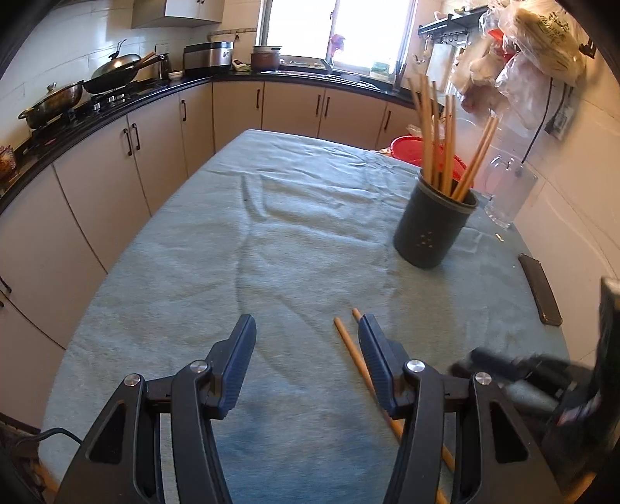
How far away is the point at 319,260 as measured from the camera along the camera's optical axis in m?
0.26

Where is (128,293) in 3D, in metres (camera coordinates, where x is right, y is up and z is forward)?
(-0.180, -0.035, 0.187)

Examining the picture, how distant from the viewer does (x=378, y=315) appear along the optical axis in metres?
0.22

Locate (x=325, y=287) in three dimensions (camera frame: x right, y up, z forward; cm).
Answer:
(1.7, -2.9, 23.6)

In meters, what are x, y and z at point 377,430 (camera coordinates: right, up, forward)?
(0.055, -0.137, 0.147)

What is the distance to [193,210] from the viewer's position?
0.28 m

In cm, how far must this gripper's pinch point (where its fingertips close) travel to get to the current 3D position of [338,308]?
9.6

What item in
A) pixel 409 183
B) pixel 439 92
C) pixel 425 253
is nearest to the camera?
pixel 425 253

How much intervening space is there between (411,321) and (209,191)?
1.015 feet

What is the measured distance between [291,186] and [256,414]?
0.30 meters

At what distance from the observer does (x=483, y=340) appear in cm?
21.2

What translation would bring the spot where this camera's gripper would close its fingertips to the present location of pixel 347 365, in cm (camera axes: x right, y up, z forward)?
(3.3, -5.5, 5.3)

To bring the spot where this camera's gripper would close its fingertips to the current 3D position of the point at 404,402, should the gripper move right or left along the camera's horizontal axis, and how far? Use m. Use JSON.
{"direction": "right", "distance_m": 0.033}

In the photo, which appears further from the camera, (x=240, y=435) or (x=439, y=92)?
(x=439, y=92)

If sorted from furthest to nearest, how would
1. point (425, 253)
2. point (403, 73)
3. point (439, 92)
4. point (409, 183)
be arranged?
point (403, 73)
point (439, 92)
point (409, 183)
point (425, 253)

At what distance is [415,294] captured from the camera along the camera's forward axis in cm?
24.6

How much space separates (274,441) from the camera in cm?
13.4

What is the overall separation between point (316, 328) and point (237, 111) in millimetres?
1517

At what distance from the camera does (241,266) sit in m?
0.24

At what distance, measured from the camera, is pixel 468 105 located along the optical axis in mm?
706

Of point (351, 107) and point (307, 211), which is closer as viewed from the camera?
point (307, 211)

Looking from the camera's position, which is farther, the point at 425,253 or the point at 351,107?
the point at 351,107

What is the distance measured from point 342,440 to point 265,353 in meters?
0.10

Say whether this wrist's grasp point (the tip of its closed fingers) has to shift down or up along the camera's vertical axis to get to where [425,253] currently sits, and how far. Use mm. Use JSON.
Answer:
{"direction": "up", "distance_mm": 41}

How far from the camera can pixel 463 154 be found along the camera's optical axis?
0.85 meters

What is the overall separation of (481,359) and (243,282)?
0.23 m

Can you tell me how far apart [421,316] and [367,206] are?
185mm
